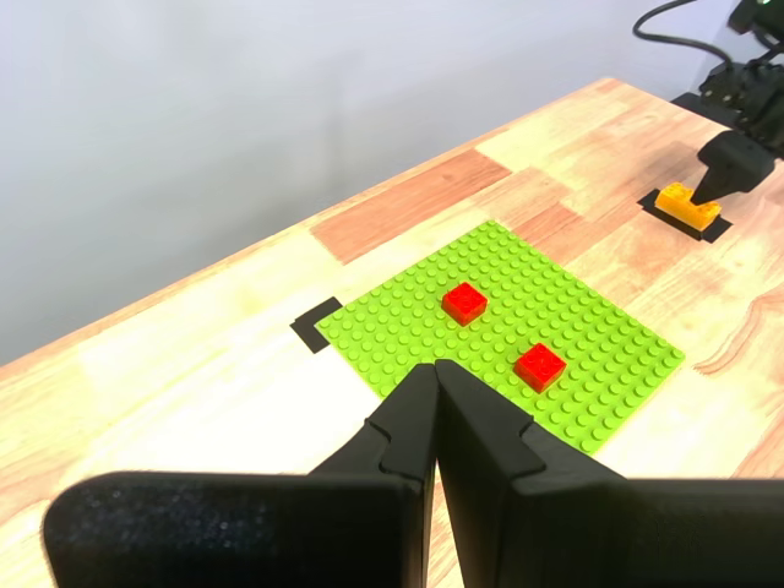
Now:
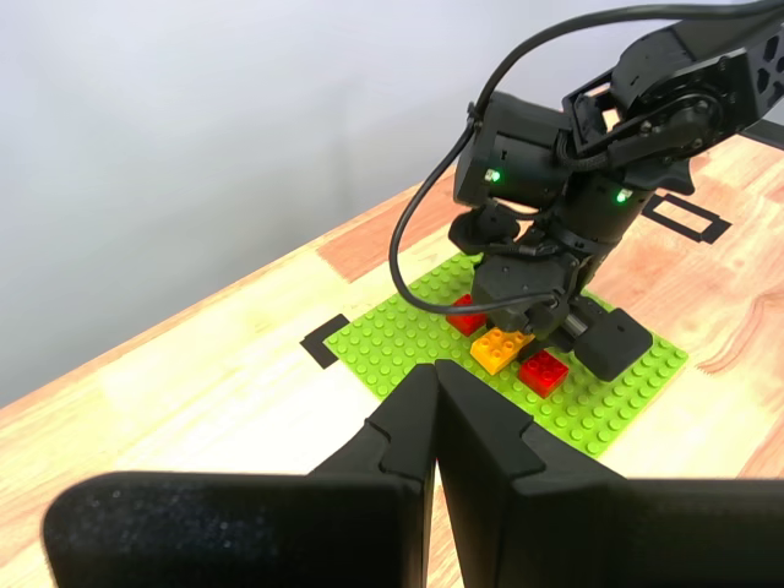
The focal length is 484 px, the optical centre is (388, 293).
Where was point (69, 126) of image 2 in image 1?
[50, 85]
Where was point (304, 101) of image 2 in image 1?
[300, 73]
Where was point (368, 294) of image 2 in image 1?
[362, 278]
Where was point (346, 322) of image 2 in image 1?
[338, 306]
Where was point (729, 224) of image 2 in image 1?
[730, 224]
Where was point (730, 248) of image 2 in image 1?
[730, 248]
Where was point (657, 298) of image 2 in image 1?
[655, 295]
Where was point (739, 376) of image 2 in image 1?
[734, 378]
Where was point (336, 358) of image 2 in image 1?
[327, 343]
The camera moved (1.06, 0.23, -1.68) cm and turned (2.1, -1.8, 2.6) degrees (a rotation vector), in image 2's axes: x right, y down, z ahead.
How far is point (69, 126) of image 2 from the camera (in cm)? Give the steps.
Match in image 1: (50, 85)
Lens distortion: small
With the camera's turn undone = (50, 85) rotated by (-2.1, 1.8, -2.6) degrees = (68, 124)
Disparity in y = 124 - 126 = -2 px, too small to triangulate
Depth: about 82.4 cm
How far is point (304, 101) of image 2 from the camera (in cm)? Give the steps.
Match in image 1: (300, 73)
Lens distortion: small
With the camera's turn undone = (300, 73) rotated by (-2.1, 1.8, -2.6) degrees = (308, 99)
Disparity in x = 308 - 304 = 4 px, too small to triangulate
Depth: about 108.6 cm
